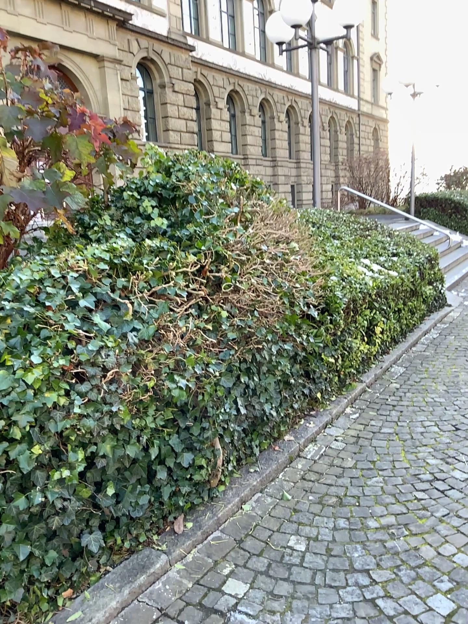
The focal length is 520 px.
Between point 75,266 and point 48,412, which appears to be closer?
point 48,412

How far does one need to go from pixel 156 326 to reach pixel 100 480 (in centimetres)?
73

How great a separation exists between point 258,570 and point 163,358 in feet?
3.43

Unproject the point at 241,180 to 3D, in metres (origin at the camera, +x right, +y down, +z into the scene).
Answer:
(0.07, -0.99, 4.12)

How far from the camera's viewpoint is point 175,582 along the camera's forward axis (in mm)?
2223

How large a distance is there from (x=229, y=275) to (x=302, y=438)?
1296mm

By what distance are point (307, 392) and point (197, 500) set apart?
4.51 feet

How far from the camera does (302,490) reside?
292 cm

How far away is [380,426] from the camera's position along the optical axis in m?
3.66

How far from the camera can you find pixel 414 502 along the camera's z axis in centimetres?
271

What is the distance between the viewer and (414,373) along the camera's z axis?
4598 mm

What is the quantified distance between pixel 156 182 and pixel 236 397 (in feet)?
4.60

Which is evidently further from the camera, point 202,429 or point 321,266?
point 321,266

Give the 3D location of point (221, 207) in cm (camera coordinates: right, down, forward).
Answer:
(-7, -64, 336)

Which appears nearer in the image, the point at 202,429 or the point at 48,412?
the point at 48,412

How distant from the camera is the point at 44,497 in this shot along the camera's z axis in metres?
2.02

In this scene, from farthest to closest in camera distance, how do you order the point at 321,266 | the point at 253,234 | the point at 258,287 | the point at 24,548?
the point at 321,266
the point at 253,234
the point at 258,287
the point at 24,548

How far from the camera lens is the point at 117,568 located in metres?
2.25

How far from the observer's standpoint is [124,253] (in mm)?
2498

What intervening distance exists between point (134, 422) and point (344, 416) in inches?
79.5

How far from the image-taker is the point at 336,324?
4.32m

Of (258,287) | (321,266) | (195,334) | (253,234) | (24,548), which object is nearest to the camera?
(24,548)

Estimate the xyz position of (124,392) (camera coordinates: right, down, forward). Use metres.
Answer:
(-0.48, 0.38, 2.27)
